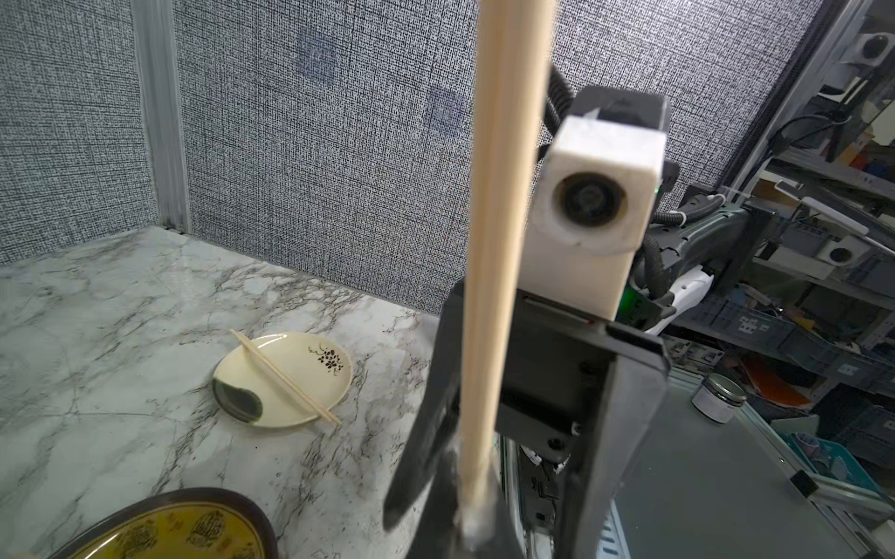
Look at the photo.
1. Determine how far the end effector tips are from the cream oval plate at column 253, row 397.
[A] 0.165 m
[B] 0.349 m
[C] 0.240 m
[B] 0.349 m
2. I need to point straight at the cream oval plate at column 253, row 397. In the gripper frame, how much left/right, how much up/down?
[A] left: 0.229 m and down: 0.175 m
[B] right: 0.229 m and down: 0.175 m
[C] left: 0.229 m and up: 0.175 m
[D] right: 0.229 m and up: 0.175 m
[A] left: 0.229 m and down: 0.175 m
